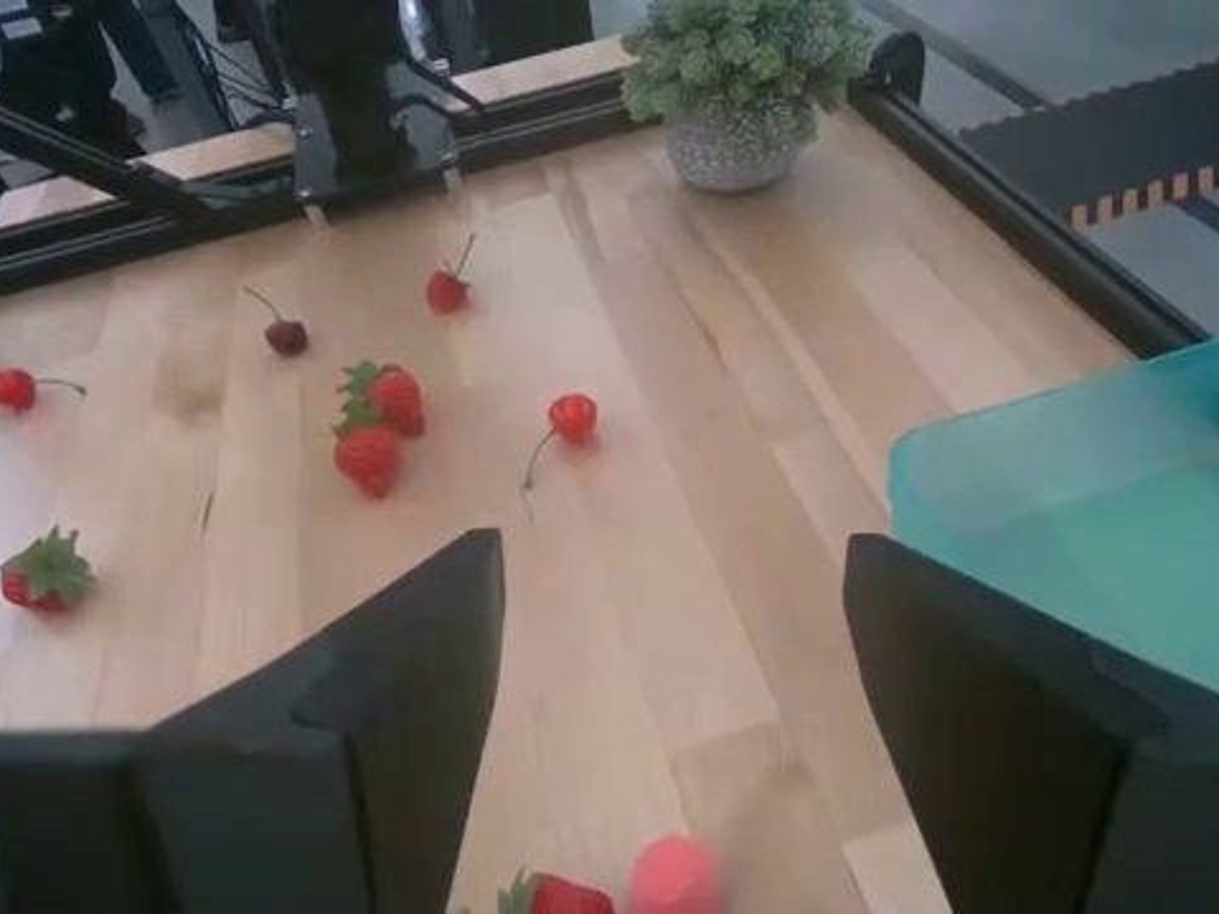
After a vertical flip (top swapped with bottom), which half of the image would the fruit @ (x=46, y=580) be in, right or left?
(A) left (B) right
(A)
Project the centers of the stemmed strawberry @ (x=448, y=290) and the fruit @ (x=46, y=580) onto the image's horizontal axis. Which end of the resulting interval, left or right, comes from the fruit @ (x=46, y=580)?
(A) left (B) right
(A)
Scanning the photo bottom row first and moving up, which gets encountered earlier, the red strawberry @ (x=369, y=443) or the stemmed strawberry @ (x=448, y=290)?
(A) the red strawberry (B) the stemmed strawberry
(A)
